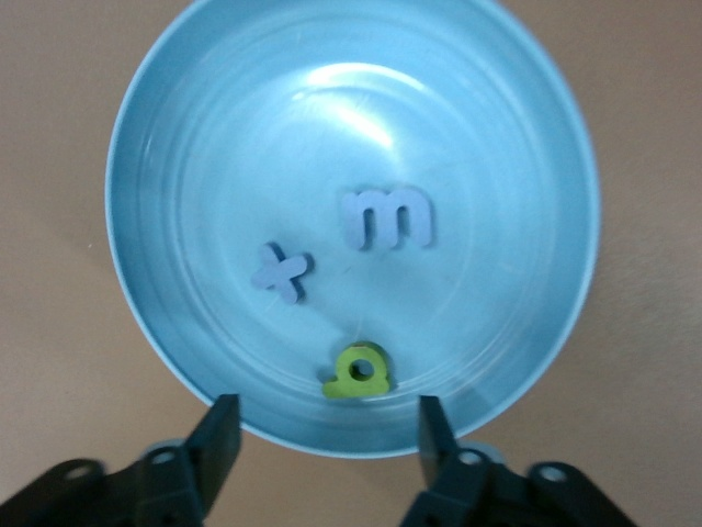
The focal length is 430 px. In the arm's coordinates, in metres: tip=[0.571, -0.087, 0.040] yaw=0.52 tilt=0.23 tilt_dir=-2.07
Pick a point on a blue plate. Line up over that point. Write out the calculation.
Blue plate: at (269, 110)
Where the gripper would land: (345, 389)
Offset right in the image ~ -0.030 m
Offset up in the image ~ 0.123 m
Image right, in the arm's axes = (cos(yaw), sin(yaw)) = (cos(0.52), sin(0.52)) = (0.868, 0.497)
Image up, in the arm's axes = (-sin(yaw), cos(yaw)) = (-0.497, 0.868)
Move = offset right * image right + offset up * image up = -0.030 * (0.868, 0.497) + 0.123 * (-0.497, 0.868) = (-0.087, 0.092) m
Target = tip + move = (0.571, -0.087) + (-0.087, 0.092) = (0.484, 0.005) m
Length of the move = sqrt((-0.087)**2 + 0.092**2) = 0.127 m
Lined up to begin with (within 0.02 m)? 0.127 >= 0.02, so no
